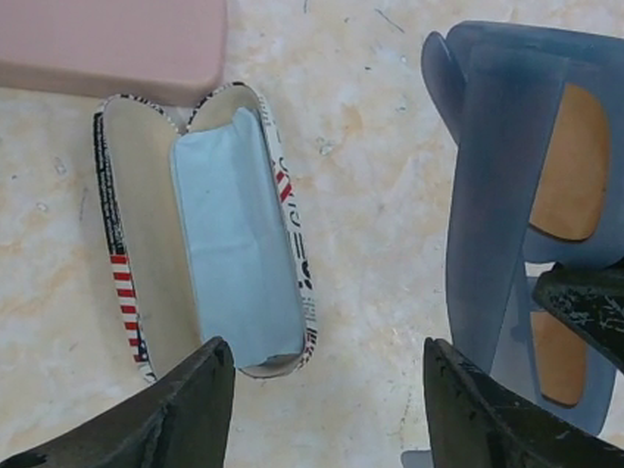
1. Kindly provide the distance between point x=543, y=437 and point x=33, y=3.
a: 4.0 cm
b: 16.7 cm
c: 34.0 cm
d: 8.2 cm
c
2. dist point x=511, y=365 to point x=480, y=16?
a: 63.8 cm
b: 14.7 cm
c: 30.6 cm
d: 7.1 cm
c
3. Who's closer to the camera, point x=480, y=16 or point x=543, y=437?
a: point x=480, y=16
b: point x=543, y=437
b
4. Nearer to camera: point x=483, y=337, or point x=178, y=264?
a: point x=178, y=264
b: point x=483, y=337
b
